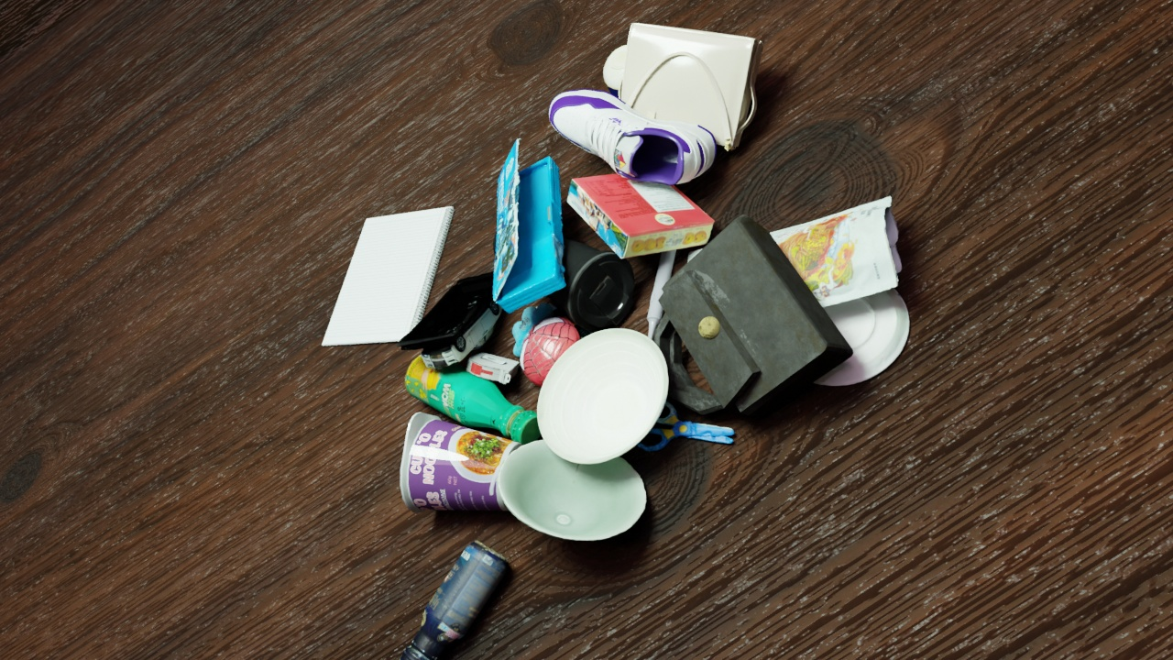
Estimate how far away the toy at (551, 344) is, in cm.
110.9
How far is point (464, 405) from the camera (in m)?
1.067
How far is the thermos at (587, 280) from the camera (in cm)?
114.6
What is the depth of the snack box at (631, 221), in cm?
112.3
